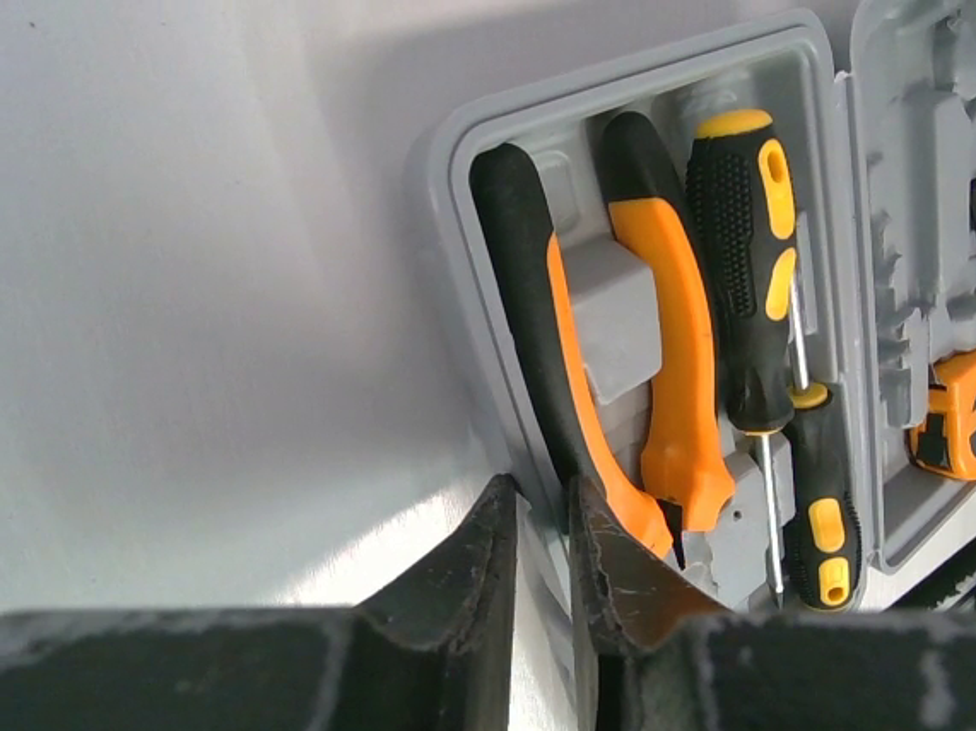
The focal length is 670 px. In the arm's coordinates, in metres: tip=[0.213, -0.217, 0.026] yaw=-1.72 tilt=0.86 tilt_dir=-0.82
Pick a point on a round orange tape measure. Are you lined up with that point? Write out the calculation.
Round orange tape measure: at (970, 407)
Going straight down, the gripper lands at: (542, 493)
Offset right in the picture ≈ 0.197 m
Offset up in the picture ≈ -0.007 m (measured parallel to the ground, though from here the point appears above the landing spot)
Picture right, in the arm's axes = (cos(yaw), sin(yaw)) = (cos(-1.72), sin(-1.72)) = (-0.149, -0.989)
Picture up, in the arm's axes = (-sin(yaw), cos(yaw)) = (0.989, -0.149)
Move = offset right · picture right + offset up · picture up = 0.197 · (-0.149, -0.989) + (-0.007) · (0.989, -0.149) = (-0.036, -0.194) m
Target = tip + move = (0.213, -0.217) + (-0.036, -0.194) = (0.177, -0.411) m
Distance to move = √((-0.036)² + (-0.194)²) = 0.197 m
Lined up (within 0.02 m)? 0.197 ≥ 0.02, so no
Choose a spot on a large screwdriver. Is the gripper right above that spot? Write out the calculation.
Large screwdriver: at (744, 222)
Going straight down, the gripper lands at: (542, 493)
Offset right in the picture ≈ 0.049 m
Offset up in the picture ≈ 0.059 m
Picture right, in the arm's axes = (cos(yaw), sin(yaw)) = (cos(-1.72), sin(-1.72)) = (-0.149, -0.989)
Picture up, in the arm's axes = (-sin(yaw), cos(yaw)) = (0.989, -0.149)
Move = offset right · picture right + offset up · picture up = 0.049 · (-0.149, -0.989) + 0.059 · (0.989, -0.149) = (0.051, -0.057) m
Target = tip + move = (0.213, -0.217) + (0.051, -0.057) = (0.264, -0.274) m
Distance to move = √(0.051² + (-0.057)²) = 0.076 m
Lined up (within 0.02 m)? 0.076 ≥ 0.02, so no
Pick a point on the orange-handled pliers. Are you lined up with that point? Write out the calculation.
Orange-handled pliers: at (684, 378)
Going straight down, the gripper lands at: (542, 493)
Offset right in the picture ≈ 0.040 m
Offset up in the picture ≈ 0.022 m
Picture right, in the arm's axes = (cos(yaw), sin(yaw)) = (cos(-1.72), sin(-1.72)) = (-0.149, -0.989)
Picture up, in the arm's axes = (-sin(yaw), cos(yaw)) = (0.989, -0.149)
Move = offset right · picture right + offset up · picture up = 0.040 · (-0.149, -0.989) + 0.022 · (0.989, -0.149) = (0.016, -0.043) m
Target = tip + move = (0.213, -0.217) + (0.016, -0.043) = (0.229, -0.260) m
Distance to move = √(0.016² + (-0.043)²) = 0.046 m
Lined up (within 0.02 m)? 0.046 ≥ 0.02, so no
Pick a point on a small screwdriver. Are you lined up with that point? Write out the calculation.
Small screwdriver: at (821, 497)
Going straight down, the gripper lands at: (542, 493)
Offset right in the picture ≈ 0.105 m
Offset up in the picture ≈ -0.024 m
Picture right, in the arm's axes = (cos(yaw), sin(yaw)) = (cos(-1.72), sin(-1.72)) = (-0.149, -0.989)
Picture up, in the arm's axes = (-sin(yaw), cos(yaw)) = (0.989, -0.149)
Move = offset right · picture right + offset up · picture up = 0.105 · (-0.149, -0.989) + (-0.024) · (0.989, -0.149) = (-0.039, -0.100) m
Target = tip + move = (0.213, -0.217) + (-0.039, -0.100) = (0.174, -0.317) m
Distance to move = √((-0.039)² + (-0.100)²) = 0.107 m
Lined up (within 0.02 m)? 0.107 ≥ 0.02, so no
